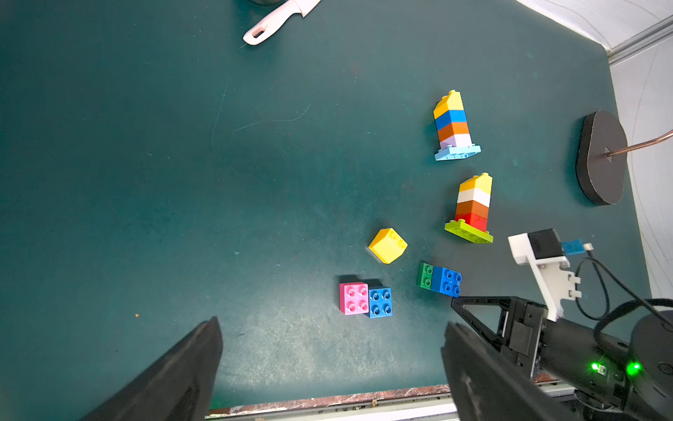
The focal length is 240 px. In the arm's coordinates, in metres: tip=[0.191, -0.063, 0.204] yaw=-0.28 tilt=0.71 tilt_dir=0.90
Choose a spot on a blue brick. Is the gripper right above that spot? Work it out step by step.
Blue brick: pixel (379, 294)
Where the gripper would land: (283, 281)
Error right in the image ≈ 0.120 m
Error up in the image ≈ -0.018 m
Image right, in the arm's axes = (cos(yaw), sin(yaw)) = (cos(-0.28), sin(-0.28)) = (0.961, -0.276)
Image up, in the arm's axes = (-sin(yaw), cos(yaw)) = (0.276, 0.961)
Move = error right · image right + error up · image up = 0.120 · (0.961, -0.276) + (-0.018) · (0.276, 0.961) = (0.110, -0.050) m
New position = tip + move = (0.191, -0.063) + (0.110, -0.050) = (0.301, -0.113) m
Length of the move = √(0.110² + (-0.050)²) = 0.121 m
Lined up (within 0.02 m)? 0.121 ≥ 0.02, so no
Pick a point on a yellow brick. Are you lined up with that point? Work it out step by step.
Yellow brick: pixel (389, 246)
Where the gripper would land: (283, 281)
Error right in the image ≈ 0.130 m
Error up in the image ≈ 0.037 m
Image right, in the arm's axes = (cos(yaw), sin(yaw)) = (cos(-0.28), sin(-0.28)) = (0.961, -0.276)
Image up, in the arm's axes = (-sin(yaw), cos(yaw)) = (0.276, 0.961)
Move = error right · image right + error up · image up = 0.130 · (0.961, -0.276) + 0.037 · (0.276, 0.961) = (0.135, 0.000) m
New position = tip + move = (0.191, -0.063) + (0.135, 0.000) = (0.326, -0.063) m
Length of the move = √(0.135² + 0.000²) = 0.135 m
Lined up (within 0.02 m)? 0.135 ≥ 0.02, so no
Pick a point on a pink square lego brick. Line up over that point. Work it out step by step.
Pink square lego brick: pixel (353, 293)
Where the gripper would land: (283, 281)
Error right in the image ≈ 0.083 m
Error up in the image ≈ -0.015 m
Image right, in the arm's axes = (cos(yaw), sin(yaw)) = (cos(-0.28), sin(-0.28)) = (0.961, -0.276)
Image up, in the arm's axes = (-sin(yaw), cos(yaw)) = (0.276, 0.961)
Move = error right · image right + error up · image up = 0.083 · (0.961, -0.276) + (-0.015) · (0.276, 0.961) = (0.076, -0.037) m
New position = tip + move = (0.191, -0.063) + (0.076, -0.037) = (0.267, -0.100) m
Length of the move = √(0.076² + (-0.037)²) = 0.085 m
Already lined up (within 0.02 m)? 0.085 ≥ 0.02, so no
